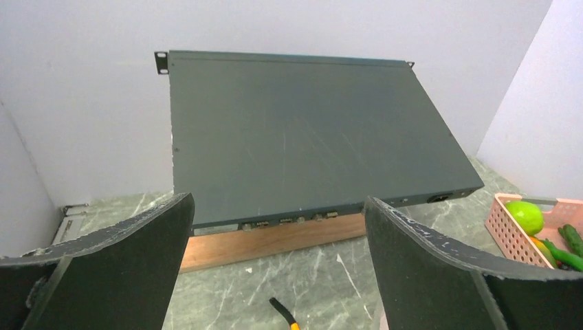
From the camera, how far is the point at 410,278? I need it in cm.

I'd estimate 9.2 centimeters.

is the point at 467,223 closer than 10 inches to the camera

No.

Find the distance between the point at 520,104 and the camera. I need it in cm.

It's 81.5 centimeters away.

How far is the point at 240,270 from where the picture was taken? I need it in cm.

It's 55.3 centimeters away.

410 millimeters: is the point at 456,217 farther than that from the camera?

Yes.

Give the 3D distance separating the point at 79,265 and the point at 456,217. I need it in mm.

Just about 791 millimeters.

